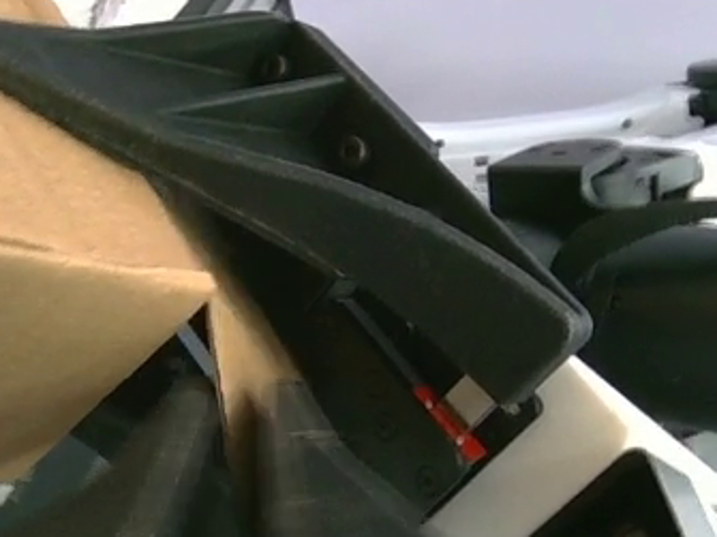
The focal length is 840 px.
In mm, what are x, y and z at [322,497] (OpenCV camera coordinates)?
(-4, 24, 89)

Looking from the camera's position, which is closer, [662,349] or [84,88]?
[84,88]

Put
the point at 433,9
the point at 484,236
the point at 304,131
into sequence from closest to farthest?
the point at 484,236 < the point at 304,131 < the point at 433,9

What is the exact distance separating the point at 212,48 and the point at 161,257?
64 millimetres

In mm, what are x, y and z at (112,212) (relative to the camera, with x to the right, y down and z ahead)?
(-40, -9, 135)

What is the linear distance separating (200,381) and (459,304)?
49 millimetres

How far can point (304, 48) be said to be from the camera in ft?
0.619

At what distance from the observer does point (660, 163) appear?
31.7 cm

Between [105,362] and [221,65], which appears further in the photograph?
[221,65]

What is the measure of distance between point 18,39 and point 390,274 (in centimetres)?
8.0

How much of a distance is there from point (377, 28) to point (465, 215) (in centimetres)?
66.7

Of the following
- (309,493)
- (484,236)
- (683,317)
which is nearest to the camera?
(309,493)

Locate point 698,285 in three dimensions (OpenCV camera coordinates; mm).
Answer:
(85, 4, 220)

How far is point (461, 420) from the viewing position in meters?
0.177

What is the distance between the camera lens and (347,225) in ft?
0.502

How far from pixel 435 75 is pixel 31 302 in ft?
2.420

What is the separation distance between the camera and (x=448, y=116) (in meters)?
0.847

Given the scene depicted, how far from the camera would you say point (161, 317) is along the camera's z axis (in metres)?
0.139

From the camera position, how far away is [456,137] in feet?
1.704

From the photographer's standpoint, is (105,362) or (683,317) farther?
(683,317)

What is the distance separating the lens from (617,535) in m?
0.169

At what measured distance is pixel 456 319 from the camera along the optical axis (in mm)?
154

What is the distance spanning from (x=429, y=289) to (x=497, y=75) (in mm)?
692
